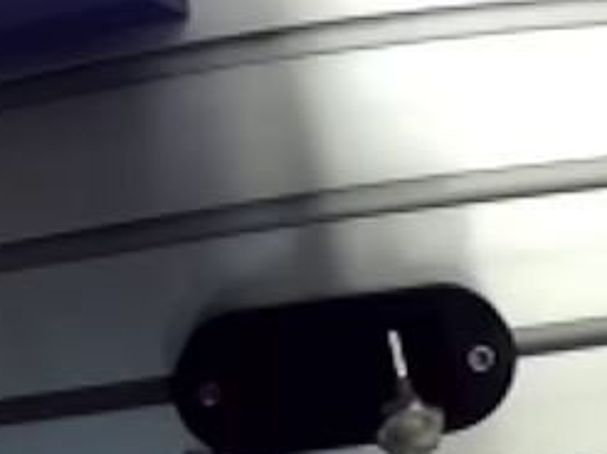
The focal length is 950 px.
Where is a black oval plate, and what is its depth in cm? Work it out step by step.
Pixel: (292, 376)
Edges: (171, 395), (513, 349)
Apparent size = √((513 − 171)² + (395 − 349)²) = 345 px
Real size ≈ 10.4 cm
Distance from the camera = focal length × real size / apparent size = 950 × 10.4 / 345 = 28.6 cm
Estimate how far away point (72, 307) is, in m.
0.291
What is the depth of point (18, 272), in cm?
28.8
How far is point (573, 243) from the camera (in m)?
0.279
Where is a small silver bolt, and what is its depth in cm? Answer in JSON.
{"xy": [403, 396], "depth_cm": 24.9}
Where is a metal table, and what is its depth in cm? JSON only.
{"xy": [603, 215], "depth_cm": 27.7}
